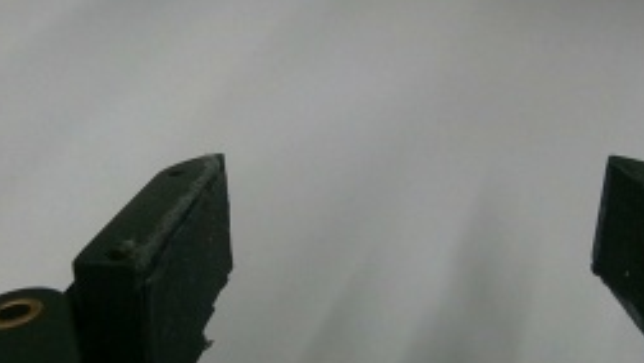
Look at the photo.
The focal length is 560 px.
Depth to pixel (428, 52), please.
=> 19.6 centimetres
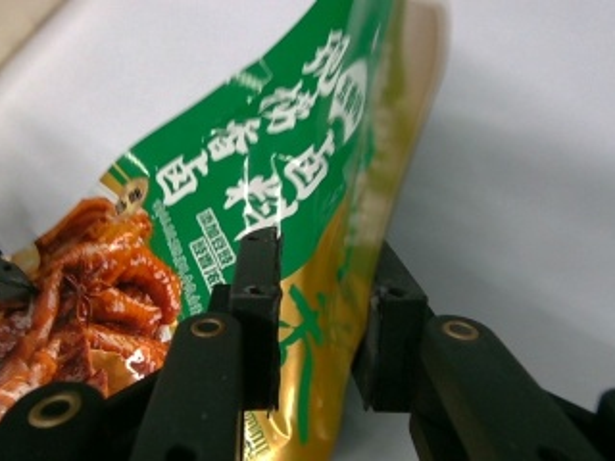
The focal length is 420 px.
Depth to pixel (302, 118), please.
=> 17.4 centimetres
